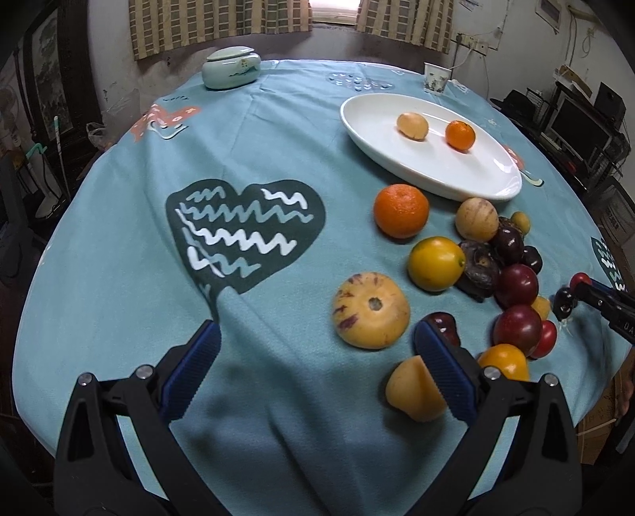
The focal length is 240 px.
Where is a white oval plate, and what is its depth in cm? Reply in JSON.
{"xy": [486, 172], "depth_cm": 26.4}
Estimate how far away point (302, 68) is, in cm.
49.5
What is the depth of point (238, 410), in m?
0.110
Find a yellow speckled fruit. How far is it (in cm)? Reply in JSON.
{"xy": [435, 262], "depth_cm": 14.3}
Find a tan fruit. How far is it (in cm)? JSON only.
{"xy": [371, 309], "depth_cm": 12.7}
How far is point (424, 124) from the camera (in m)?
0.273
